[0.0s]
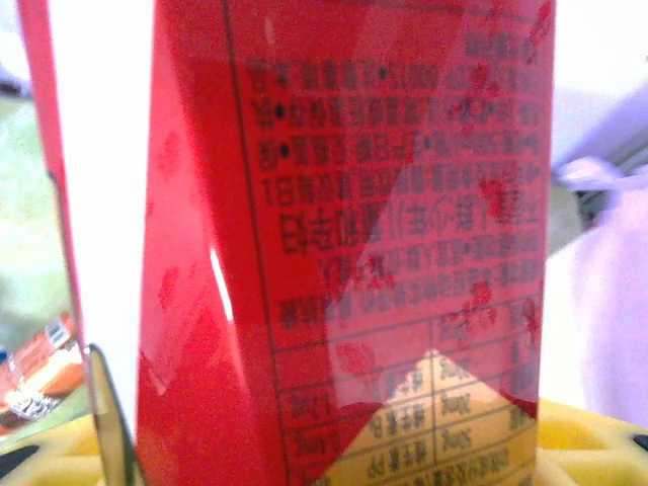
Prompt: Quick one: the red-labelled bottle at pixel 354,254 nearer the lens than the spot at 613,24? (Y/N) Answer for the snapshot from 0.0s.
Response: Y

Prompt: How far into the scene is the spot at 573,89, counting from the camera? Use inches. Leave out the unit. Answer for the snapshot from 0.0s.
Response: 17.2

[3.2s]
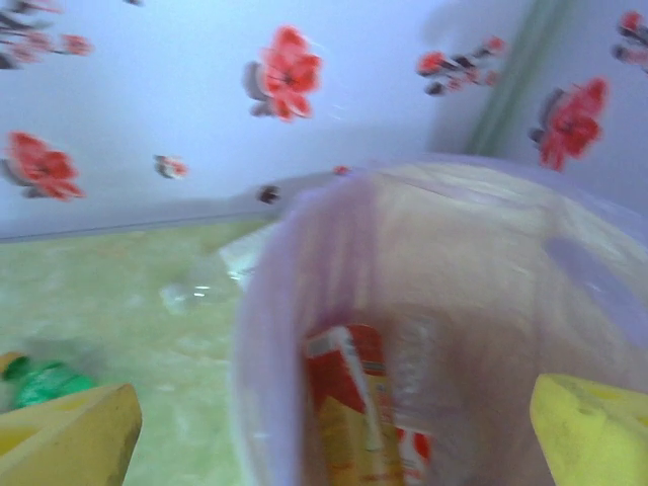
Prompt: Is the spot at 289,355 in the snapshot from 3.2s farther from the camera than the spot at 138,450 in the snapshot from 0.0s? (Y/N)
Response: Y

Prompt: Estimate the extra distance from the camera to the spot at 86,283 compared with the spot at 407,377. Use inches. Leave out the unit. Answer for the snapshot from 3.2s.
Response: 4.5

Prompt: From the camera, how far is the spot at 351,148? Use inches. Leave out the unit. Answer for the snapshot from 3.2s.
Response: 22.1

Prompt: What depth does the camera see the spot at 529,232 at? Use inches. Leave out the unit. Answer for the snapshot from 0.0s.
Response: 2.3

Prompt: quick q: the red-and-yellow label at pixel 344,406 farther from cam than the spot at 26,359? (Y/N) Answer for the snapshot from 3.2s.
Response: N

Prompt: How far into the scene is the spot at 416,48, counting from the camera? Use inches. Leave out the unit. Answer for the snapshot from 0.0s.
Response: 1.9

